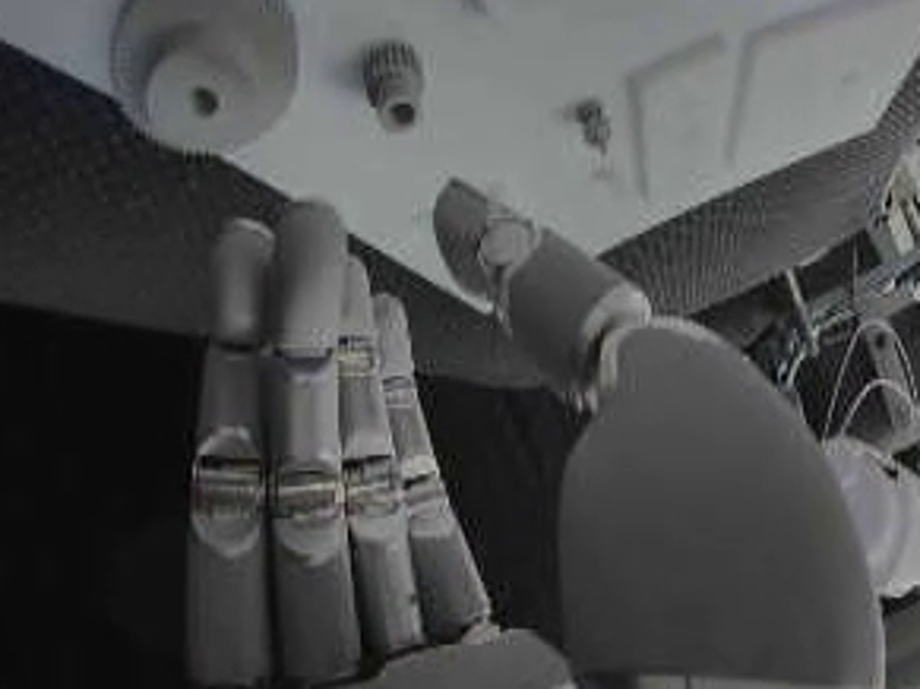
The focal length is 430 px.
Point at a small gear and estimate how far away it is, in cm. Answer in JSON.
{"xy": [399, 77], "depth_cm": 13.0}
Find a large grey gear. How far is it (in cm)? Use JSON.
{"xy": [207, 48], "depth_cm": 8.5}
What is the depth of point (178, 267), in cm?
18.9
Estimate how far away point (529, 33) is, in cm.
14.4
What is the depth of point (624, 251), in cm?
36.8
